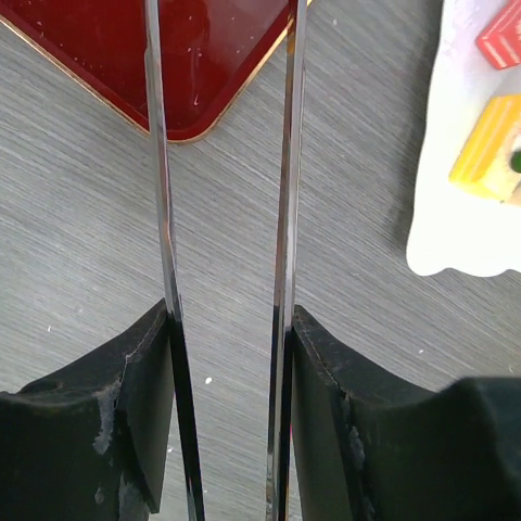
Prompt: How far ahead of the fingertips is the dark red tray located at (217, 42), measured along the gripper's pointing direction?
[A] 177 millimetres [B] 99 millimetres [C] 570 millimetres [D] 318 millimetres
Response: A

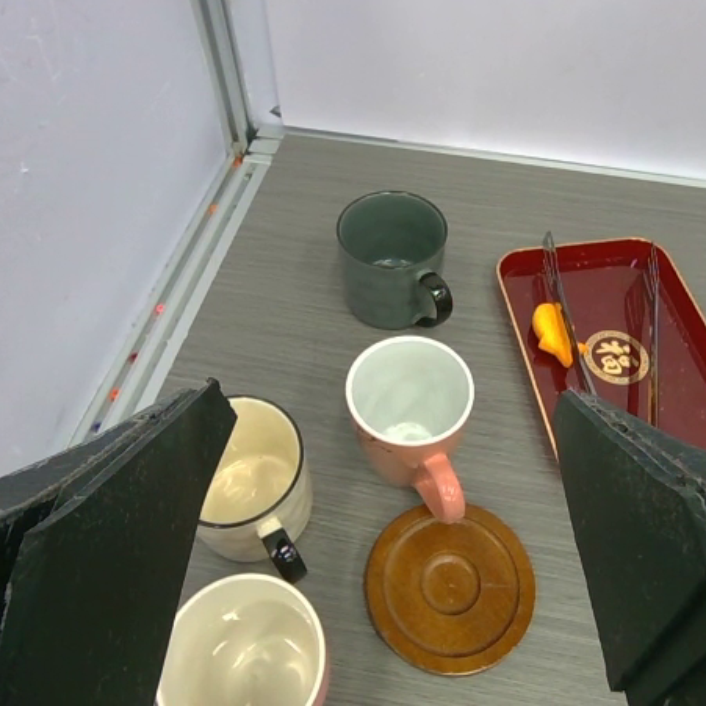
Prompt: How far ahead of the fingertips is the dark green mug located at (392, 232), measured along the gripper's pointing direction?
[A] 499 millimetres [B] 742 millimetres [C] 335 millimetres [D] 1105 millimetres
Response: C

